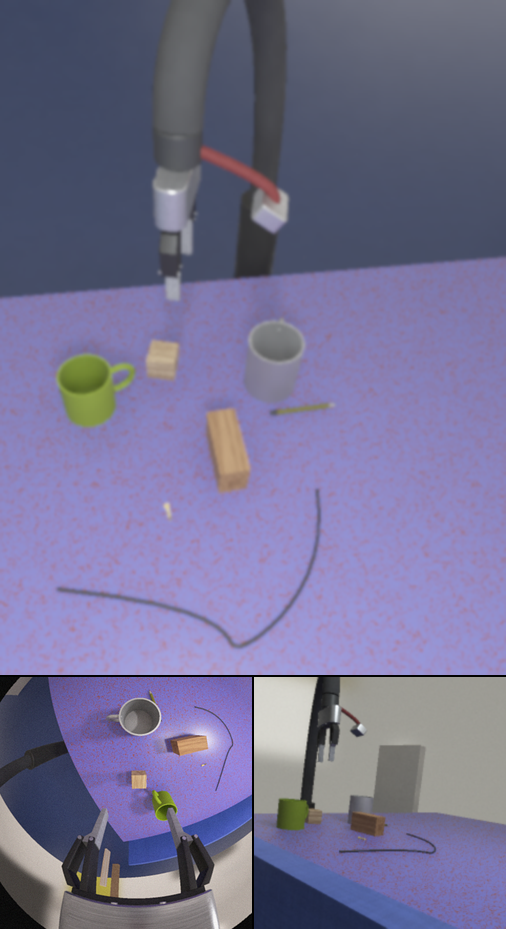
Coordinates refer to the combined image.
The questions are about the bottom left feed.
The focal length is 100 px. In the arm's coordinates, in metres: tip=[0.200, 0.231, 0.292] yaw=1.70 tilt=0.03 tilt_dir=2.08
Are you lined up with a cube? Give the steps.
Cube: pixel (139, 779)
Spot straight below the gripper: (135, 769)
Error right in the image ≈ 0.009 m
Error up in the image ≈ -0.017 m
Image right, in the arm's axes = (cos(yaw), sin(yaw)) = (cos(1.70), sin(1.70)) = (-0.129, 0.992)
Image up, in the arm's axes = (-sin(yaw), cos(yaw)) = (-0.992, -0.129)
Move = error right × image right + error up × image up = 0.009 × (-0.129, 0.992) + (-0.017) × (-0.992, -0.129) = (0.016, 0.011) m
Goal = tip + move = (0.200, 0.231) + (0.016, 0.011) = (0.216, 0.242) m
Distance to move = √(0.016² + 0.011²) = 0.019 m
Lined up (within 0.02 m)? 0.019 < 0.02, so yes
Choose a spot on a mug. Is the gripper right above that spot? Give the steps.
Mug: pixel (163, 801)
Spot straight below the gripper: (135, 769)
Error right in the image ≈ 0.084 m
Error up in the image ≈ -0.083 m
Image right, in the arm's axes = (cos(yaw), sin(yaw)) = (cos(1.70), sin(1.70)) = (-0.129, 0.992)
Image up, in the arm's axes = (-sin(yaw), cos(yaw)) = (-0.992, -0.129)
Move = error right × image right + error up × image up = 0.084 × (-0.129, 0.992) + (-0.083) × (-0.992, -0.129) = (0.072, 0.094) m
Goal = tip + move = (0.200, 0.231) + (0.072, 0.094) = (0.272, 0.325) m
Distance to move = √(0.072² + 0.094²) = 0.118 m
Lined up (within 0.02 m)? 0.118 ≥ 0.02, so no
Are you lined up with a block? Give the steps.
Block: pixel (189, 745)
Spot straight below the gripper: (135, 769)
Error right in the image ≈ 0.142 m
Error up in the image ≈ 0.090 m
Image right, in the arm's axes = (cos(yaw), sin(yaw)) = (cos(1.70), sin(1.70)) = (-0.129, 0.992)
Image up, in the arm's axes = (-sin(yaw), cos(yaw)) = (-0.992, -0.129)
Move = error right × image right + error up × image up = 0.142 × (-0.129, 0.992) + 0.090 × (-0.992, -0.129) = (-0.108, 0.129) m
Goal = tip + move = (0.200, 0.231) + (-0.108, 0.129) = (0.092, 0.360) m
Distance to move = √((-0.108)² + 0.129²) = 0.168 m
Lined up (within 0.02 m)? 0.168 ≥ 0.02, so no
